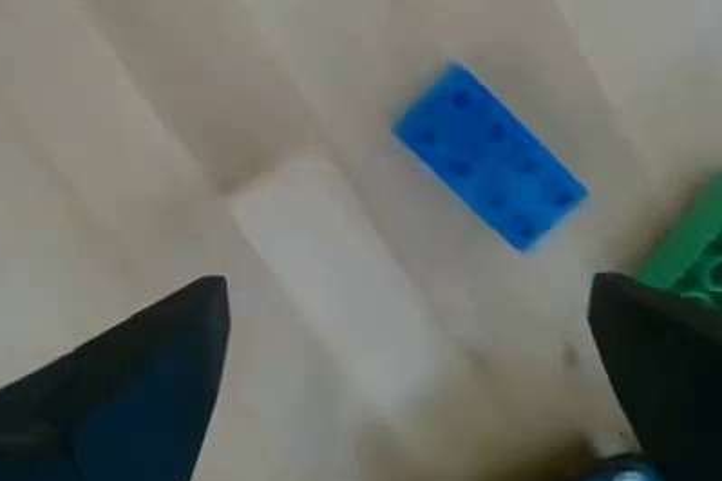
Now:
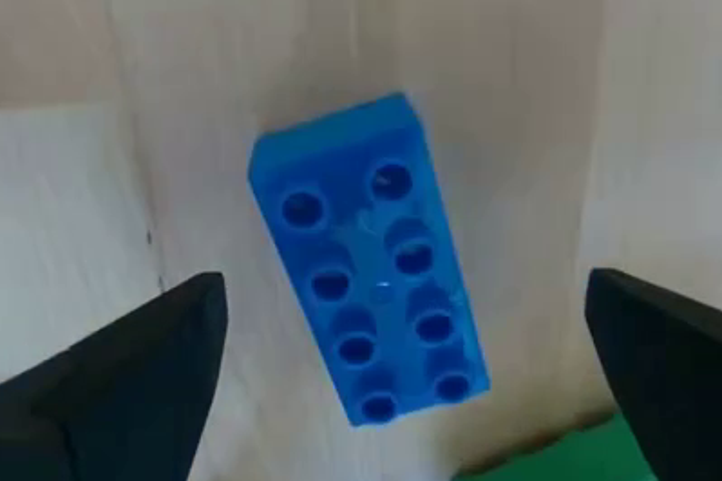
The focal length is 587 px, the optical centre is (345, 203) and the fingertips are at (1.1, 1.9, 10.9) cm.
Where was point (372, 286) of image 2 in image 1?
[483, 160]
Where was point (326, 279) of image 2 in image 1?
[456, 165]
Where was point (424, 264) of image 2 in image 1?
[502, 133]
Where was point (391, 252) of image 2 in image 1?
[482, 135]
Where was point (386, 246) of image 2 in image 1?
[477, 134]
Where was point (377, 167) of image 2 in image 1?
[453, 97]
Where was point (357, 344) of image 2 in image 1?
[492, 191]
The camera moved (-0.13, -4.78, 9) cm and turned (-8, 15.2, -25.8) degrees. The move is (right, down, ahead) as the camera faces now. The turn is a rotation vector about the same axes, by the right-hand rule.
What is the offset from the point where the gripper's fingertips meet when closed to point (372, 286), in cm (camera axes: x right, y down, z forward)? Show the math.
Same point in image 1: (483, 160)
Lens distortion: small
Corrected for the turn = (483, 160) rotated by (8, -15.2, 25.8) degrees = (353, 111)
Disparity in y = 111 − 286 = -175 px
Pixels from centre = 111 − 203 = -92 px
Depth = (focal length × move down − pixels from centre × move ahead) / disparity = (587 × (-4.78) − (-92) × 9) / (-175) = (-2805.86 − (-828)) / (-175) = -1977.86 / (-175) = 11.3 cm
Right of the camera = (x − centre x) × depth / focal length = (372 − 345) × 11.3 / 587 = 0.5 cm
Down from the camera = (y − centre y) × depth / focal length = (286 − 203) × 11.3 / 587 = 1.6 cm
Offset = (right, down, depth) − fingertips = (0.5, 1.6, 11.3) − (1.1, 1.9, 10.9) = (-0.6, -0.3, 0.4) cm
Is that point where the fingertips would close? yes
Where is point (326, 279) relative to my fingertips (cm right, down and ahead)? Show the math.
Same point in image 1: (456, 165)
Lens distortion: small
Corrected for the turn = (456, 165) rotated by (8, -15.2, 25.8) degrees = (328, 103)
Disparity in y = 103 − 279 = -176 px
Pixels from centre = 103 − 203 = -100 px
Depth = (focal length × move down − pixels from centre × move ahead) / disparity = (587 × (-4.78) − (-100) × 9) / (-176) = (-2805.86 − (-900)) / (-176) = -1905.86 / (-176) = 10.8 cm
Right of the camera = (x − centre x) × depth / focal length = (326 − 345) × 10.8 / 587 = -0.3 cm
Down from the camera = (y − centre y) × depth / focal length = (279 − 203) × 10.8 / 587 = 1.4 cm
Offset = (right, down, depth) − fingertips = (-0.3, 1.4, 10.8) − (1.1, 1.9, 10.9) = (-1.4, -0.5, -0.1) cm
Is that point where the fingertips would close? yes
